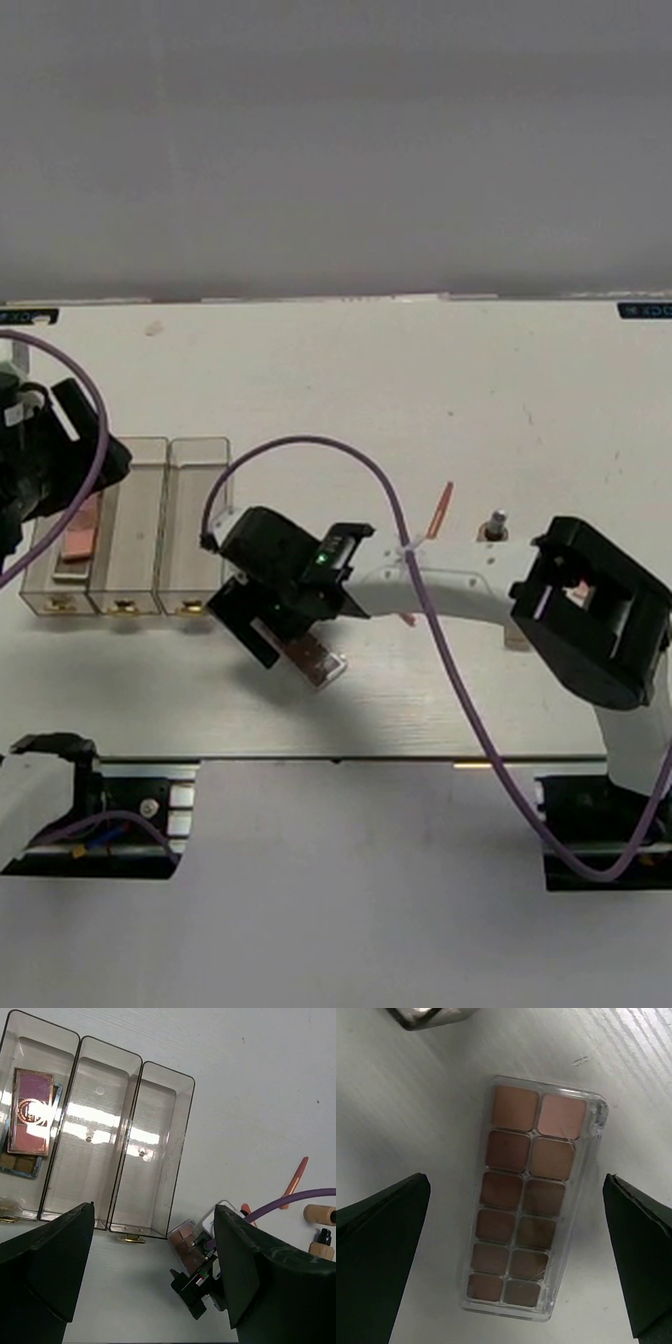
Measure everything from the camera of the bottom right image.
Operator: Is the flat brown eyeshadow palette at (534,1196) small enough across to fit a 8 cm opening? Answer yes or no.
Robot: yes
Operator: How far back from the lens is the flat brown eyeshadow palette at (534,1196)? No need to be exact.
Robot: about 16 cm
